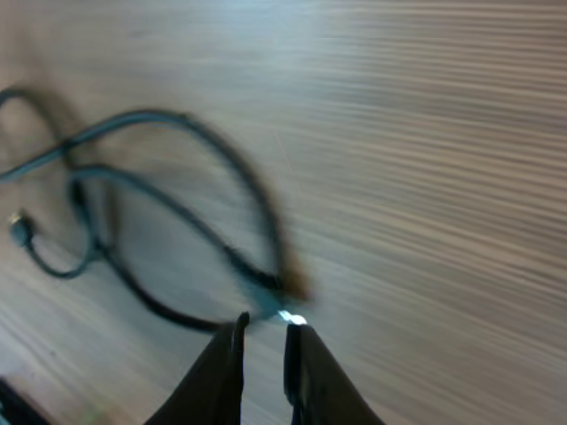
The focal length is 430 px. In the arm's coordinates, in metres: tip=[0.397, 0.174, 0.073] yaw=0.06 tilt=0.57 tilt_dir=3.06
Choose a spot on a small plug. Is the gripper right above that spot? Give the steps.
Small plug: pixel (21, 230)
Where the gripper would land: (387, 218)
Error right in the picture: about -0.293 m
Error up in the picture: about -0.085 m
Picture right, in the arm's axes = (cos(yaw), sin(yaw)) = (cos(0.06), sin(0.06)) = (0.998, 0.060)
Picture up, in the arm's axes = (-sin(yaw), cos(yaw)) = (-0.060, 0.998)
Move = error right * picture right + error up * picture up = -0.293 * (0.998, 0.060) + (-0.085) * (-0.060, 0.998) = (-0.287, -0.102) m
Target = tip + move = (0.397, 0.174) + (-0.287, -0.102) = (0.110, 0.072) m
Distance to move = sqrt((-0.287)^2 + (-0.102)^2) = 0.305 m
Lined up (within 0.02 m)? 0.305 >= 0.02, so no
